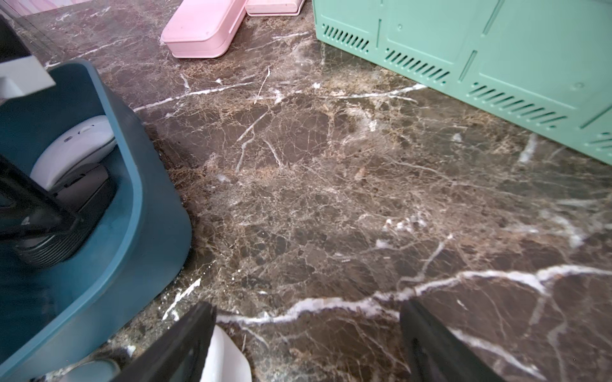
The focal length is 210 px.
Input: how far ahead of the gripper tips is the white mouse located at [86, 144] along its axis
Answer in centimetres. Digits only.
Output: 15.6
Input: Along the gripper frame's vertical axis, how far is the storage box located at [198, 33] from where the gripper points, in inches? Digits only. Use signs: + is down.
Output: -5.2
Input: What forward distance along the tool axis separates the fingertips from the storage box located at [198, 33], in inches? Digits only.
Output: 9.9
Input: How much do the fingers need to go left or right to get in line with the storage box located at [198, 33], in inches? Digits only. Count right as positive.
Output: -5.2
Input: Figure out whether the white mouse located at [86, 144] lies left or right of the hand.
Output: left
